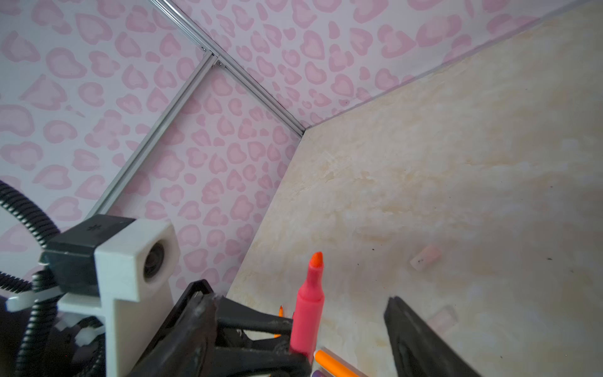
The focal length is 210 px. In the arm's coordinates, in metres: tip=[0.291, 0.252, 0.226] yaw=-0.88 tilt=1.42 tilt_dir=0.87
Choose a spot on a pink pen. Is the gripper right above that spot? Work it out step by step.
Pink pen: pixel (308, 319)
Spot straight below the gripper: below the image
Offset right in the image ≈ -0.015 m
Offset up in the image ≈ 0.006 m
Image right, in the arm's axes = (cos(yaw), sin(yaw)) = (cos(-0.88), sin(-0.88)) = (0.637, -0.771)
Image up, in the arm's axes = (-sin(yaw), cos(yaw)) = (0.771, 0.637)
Move = offset right × image right + offset up × image up = -0.015 × (0.637, -0.771) + 0.006 × (0.771, 0.637) = (-0.005, 0.015) m
Goal = tip + move = (0.291, 0.252) + (-0.005, 0.015) = (0.286, 0.267) m
Distance to move = √((-0.005)² + 0.015²) = 0.016 m
Lined up (within 0.02 m)? 0.016 < 0.02, so yes
